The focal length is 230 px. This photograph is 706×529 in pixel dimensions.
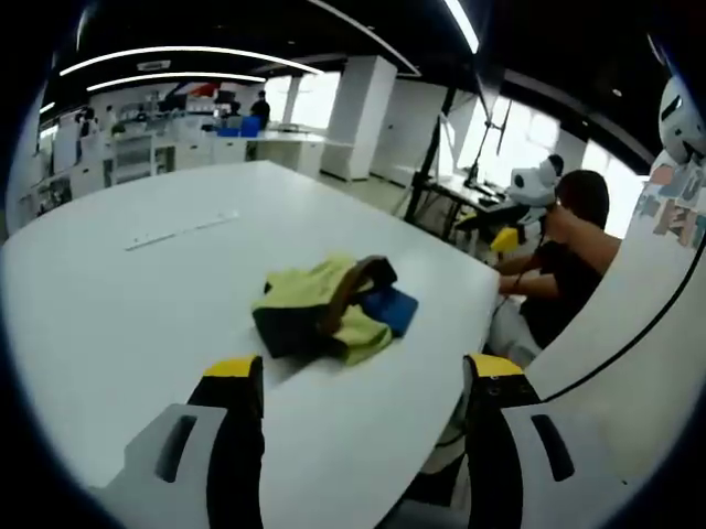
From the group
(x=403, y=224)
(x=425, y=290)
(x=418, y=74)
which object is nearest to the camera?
(x=425, y=290)

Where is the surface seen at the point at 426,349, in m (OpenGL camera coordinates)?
(0.093, -0.128, -0.314)

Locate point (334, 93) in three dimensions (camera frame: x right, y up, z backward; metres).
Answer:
(-0.606, 3.703, -4.160)

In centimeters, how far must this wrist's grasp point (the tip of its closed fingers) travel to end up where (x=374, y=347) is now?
17.7

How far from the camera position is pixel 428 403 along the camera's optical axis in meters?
0.237

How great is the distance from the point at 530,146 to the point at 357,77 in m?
3.391

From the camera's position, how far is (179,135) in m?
1.407

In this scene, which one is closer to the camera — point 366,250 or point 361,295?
point 361,295

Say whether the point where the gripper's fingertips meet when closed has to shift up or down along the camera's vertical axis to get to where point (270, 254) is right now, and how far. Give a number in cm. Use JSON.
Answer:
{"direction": "up", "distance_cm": 6.5}

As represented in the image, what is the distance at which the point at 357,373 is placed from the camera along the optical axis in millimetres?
259

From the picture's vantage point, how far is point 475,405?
7.5cm

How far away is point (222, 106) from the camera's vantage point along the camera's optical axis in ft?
11.582

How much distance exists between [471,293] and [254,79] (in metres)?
7.239

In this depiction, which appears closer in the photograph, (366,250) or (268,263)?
(268,263)

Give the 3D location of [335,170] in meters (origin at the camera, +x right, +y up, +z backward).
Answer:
(-0.500, 1.727, -4.186)

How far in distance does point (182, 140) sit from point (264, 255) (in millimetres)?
2128

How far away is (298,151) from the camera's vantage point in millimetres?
2747

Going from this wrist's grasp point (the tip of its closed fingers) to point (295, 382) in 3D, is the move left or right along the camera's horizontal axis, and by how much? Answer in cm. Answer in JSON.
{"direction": "left", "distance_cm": 7.1}

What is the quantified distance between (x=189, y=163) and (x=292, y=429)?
2396mm

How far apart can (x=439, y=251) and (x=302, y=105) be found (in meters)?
5.710

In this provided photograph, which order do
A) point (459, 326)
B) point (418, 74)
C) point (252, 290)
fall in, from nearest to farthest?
1. point (252, 290)
2. point (459, 326)
3. point (418, 74)

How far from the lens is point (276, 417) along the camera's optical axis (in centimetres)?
18.6

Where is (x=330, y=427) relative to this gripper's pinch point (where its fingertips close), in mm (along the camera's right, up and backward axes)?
(-30, -117, -68)

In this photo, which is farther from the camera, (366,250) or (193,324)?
(366,250)

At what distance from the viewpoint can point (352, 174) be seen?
13.881 ft

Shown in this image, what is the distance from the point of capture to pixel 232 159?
78.71 inches

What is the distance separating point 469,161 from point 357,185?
2195 millimetres
